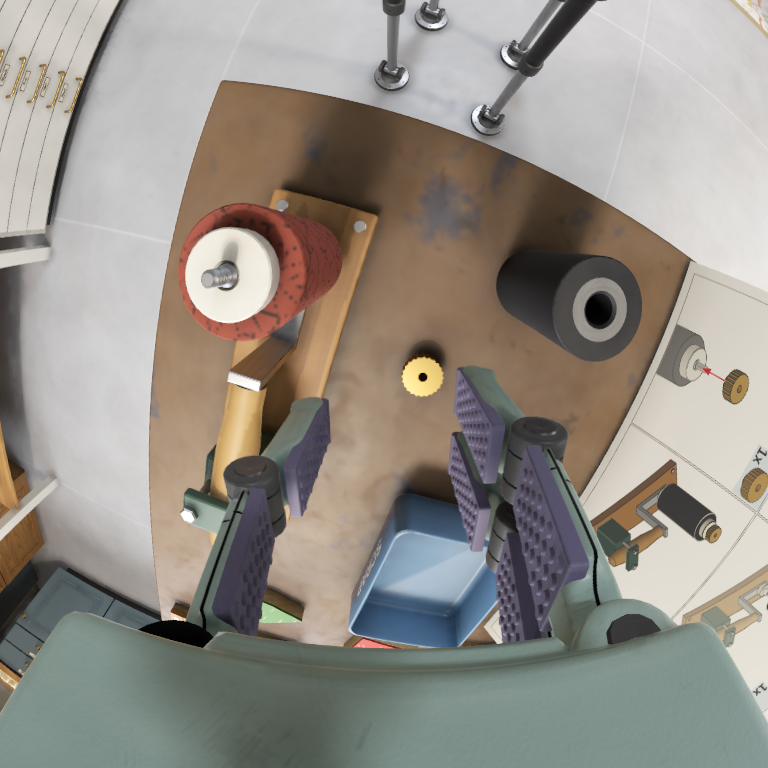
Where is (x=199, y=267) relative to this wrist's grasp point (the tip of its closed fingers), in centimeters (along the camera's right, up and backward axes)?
(-6.4, 5.9, 1.4)

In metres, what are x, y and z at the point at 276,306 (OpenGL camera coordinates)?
(-0.037, 0.027, -0.129)

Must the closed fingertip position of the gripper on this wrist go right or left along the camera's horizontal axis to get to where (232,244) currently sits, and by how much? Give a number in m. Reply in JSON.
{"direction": "left", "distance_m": 0.051}

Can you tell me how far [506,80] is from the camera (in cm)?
84.1

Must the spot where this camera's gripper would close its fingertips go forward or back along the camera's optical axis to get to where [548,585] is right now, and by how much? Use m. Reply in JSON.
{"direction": "back", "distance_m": 0.076}

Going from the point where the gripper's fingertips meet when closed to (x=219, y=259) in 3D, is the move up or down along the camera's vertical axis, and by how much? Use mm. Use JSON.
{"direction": "up", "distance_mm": 61}

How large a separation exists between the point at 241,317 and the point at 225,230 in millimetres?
29

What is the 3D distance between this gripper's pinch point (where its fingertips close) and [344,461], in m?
0.179

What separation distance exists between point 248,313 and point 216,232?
2.9 cm

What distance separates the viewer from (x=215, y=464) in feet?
0.661

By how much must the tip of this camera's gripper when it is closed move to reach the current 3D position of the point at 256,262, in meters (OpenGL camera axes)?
(-0.043, 0.059, 0.014)

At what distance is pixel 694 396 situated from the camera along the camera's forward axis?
22.7 cm

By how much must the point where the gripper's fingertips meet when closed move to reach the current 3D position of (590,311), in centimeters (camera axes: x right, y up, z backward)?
(10.4, 5.7, -4.8)

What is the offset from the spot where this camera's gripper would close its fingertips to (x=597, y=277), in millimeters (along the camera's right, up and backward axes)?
(93, 68, -22)

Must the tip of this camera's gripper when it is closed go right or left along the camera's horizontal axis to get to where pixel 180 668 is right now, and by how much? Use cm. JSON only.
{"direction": "left", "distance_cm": 2.3}

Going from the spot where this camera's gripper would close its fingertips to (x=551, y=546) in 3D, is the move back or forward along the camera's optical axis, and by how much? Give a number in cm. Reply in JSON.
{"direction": "back", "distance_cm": 7.2}

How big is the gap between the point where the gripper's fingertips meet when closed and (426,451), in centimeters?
17.2

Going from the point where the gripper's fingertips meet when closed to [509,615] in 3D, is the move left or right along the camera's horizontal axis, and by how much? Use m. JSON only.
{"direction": "right", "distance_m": 0.026}

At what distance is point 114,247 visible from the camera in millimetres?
1024

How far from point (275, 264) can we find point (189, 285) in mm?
31
